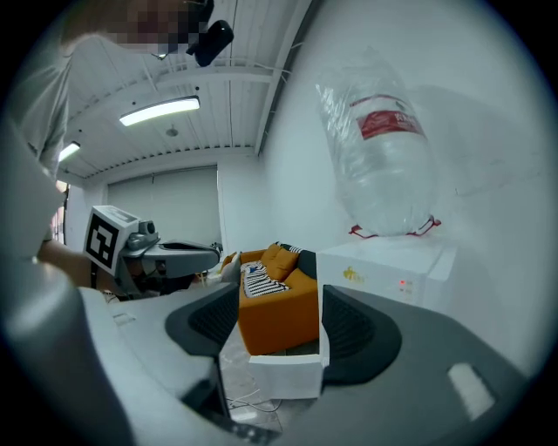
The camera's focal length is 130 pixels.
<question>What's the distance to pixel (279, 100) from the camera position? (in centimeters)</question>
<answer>The depth of pixel (279, 100) is 148.8 centimeters.</answer>
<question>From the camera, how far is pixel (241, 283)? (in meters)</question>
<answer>Pixel (241, 283) has a depth from the camera of 1.254 meters.</answer>
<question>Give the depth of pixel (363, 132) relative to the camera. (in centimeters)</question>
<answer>Relative to the camera, pixel (363, 132) sits at a depth of 20.5 centimeters.</answer>
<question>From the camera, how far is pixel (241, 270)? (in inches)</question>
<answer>From the viewpoint of this photo, pixel (241, 270) is 67.7 inches away.</answer>
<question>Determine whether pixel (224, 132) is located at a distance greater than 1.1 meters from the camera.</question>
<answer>yes</answer>
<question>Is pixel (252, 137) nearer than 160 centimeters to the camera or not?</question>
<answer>no</answer>
